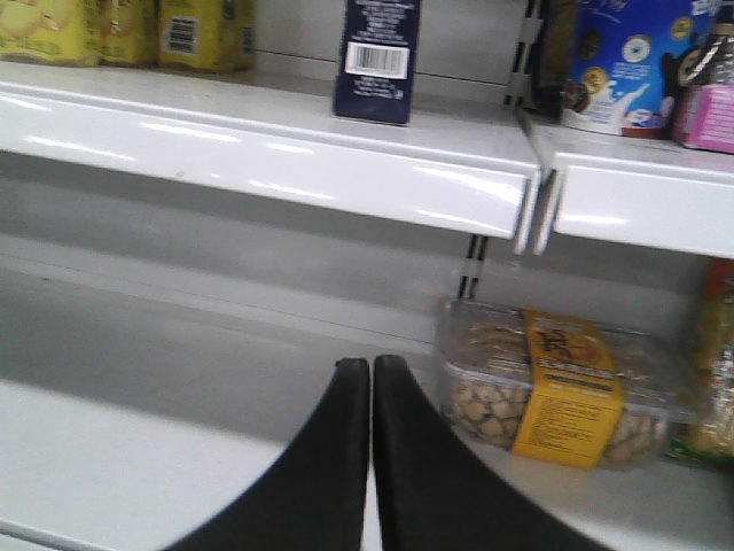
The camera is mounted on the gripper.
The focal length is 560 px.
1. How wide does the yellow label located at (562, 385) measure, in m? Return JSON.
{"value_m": 0.074}
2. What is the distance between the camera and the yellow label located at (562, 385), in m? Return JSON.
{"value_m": 0.467}
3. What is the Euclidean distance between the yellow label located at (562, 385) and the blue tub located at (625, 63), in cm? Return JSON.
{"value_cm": 25.6}
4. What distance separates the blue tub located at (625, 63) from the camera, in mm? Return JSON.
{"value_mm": 337}
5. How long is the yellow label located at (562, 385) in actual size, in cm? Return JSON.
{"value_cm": 14.5}
